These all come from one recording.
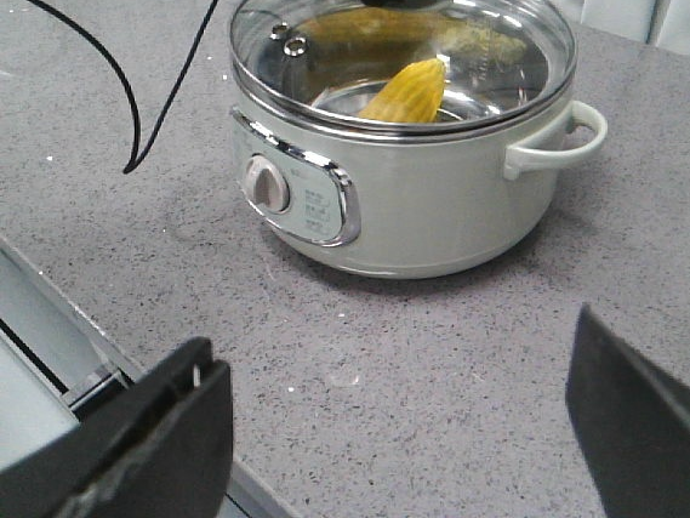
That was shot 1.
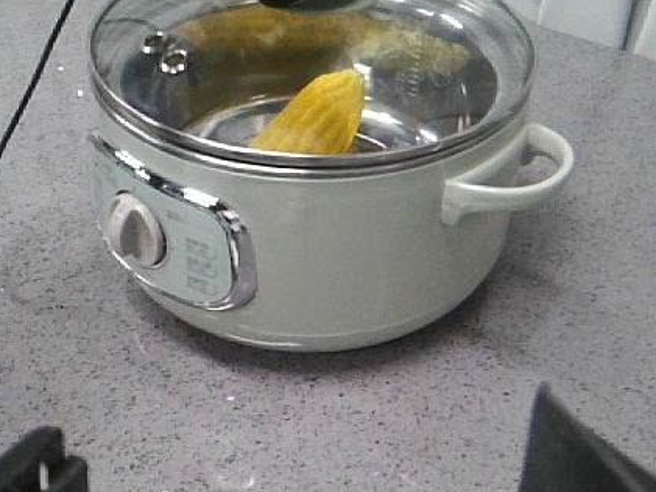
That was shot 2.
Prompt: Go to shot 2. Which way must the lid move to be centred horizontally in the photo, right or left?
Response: Right.

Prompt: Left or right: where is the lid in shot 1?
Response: Right.

